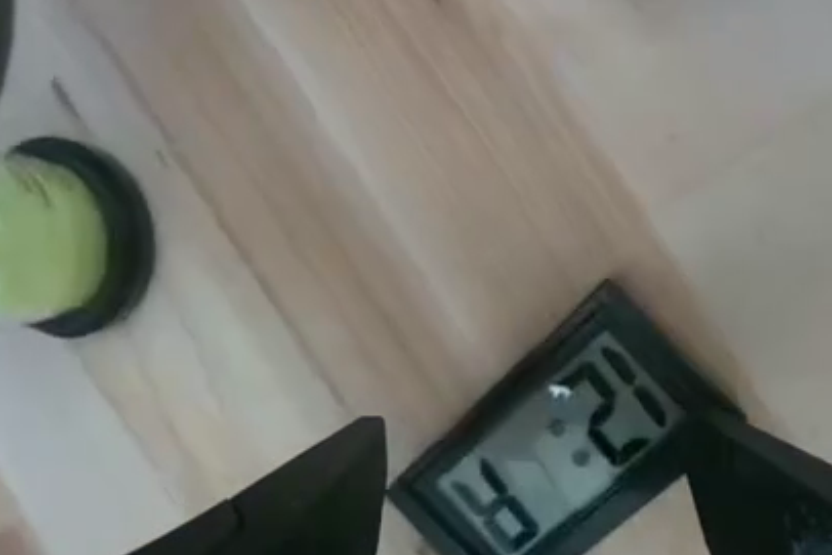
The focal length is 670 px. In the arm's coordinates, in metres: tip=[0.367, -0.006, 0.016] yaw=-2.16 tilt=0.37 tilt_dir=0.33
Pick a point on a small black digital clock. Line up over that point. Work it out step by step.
Small black digital clock: at (558, 457)
Going straight down, the gripper lands at: (567, 410)
Error right in the picture: about -0.002 m
Error up in the picture: about -0.010 m
Picture right, in the arm's axes = (cos(yaw), sin(yaw)) = (cos(-2.16), sin(-2.16)) = (-0.556, -0.831)
Picture up, in the arm's axes = (-sin(yaw), cos(yaw)) = (0.831, -0.556)
Move = error right * picture right + error up * picture up = -0.002 * (-0.556, -0.831) + (-0.010) * (0.831, -0.556) = (-0.007, 0.007) m
Target = tip + move = (0.367, -0.006) + (-0.007, 0.007) = (0.360, 0.001) m
Distance to move = sqrt((-0.007)^2 + 0.007^2) = 0.010 m
Lined up before moving (within 0.02 m)? 0.010 < 0.02, so yes
